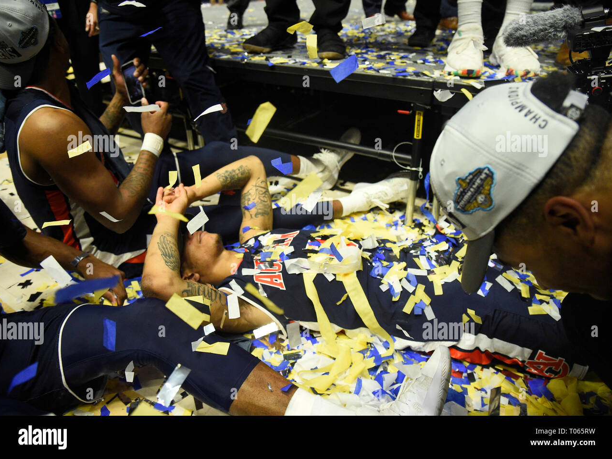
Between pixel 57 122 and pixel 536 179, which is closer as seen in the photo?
pixel 536 179

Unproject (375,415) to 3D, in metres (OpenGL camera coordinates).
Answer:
(0.19, -0.50, -1.06)

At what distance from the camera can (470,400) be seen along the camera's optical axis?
1.22 meters

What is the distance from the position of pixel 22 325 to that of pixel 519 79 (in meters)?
2.07

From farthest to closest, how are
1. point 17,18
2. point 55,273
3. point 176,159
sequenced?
1. point 176,159
2. point 55,273
3. point 17,18

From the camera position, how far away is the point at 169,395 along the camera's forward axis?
1219mm

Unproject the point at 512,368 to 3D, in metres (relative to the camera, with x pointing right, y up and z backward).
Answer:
(0.68, -0.46, -1.29)

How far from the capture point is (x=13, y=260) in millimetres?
1422

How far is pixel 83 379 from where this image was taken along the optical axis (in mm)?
1148

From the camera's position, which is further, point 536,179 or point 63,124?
point 63,124

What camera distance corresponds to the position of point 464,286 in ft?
3.04

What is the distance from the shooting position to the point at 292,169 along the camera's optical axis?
215 centimetres

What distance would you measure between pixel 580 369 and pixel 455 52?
1.40 metres

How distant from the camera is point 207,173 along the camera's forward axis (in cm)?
205

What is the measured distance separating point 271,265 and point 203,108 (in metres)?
1.18

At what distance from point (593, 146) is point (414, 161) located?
130 centimetres

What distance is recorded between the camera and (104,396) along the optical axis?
1.31 m

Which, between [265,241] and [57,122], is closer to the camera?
[57,122]

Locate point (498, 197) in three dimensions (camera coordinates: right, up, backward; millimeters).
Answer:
(350, 58, -714)

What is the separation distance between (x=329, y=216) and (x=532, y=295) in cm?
95

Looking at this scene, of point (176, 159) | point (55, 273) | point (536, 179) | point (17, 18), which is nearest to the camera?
point (536, 179)

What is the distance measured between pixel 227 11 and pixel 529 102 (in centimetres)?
421

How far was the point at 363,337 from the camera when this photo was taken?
141 cm
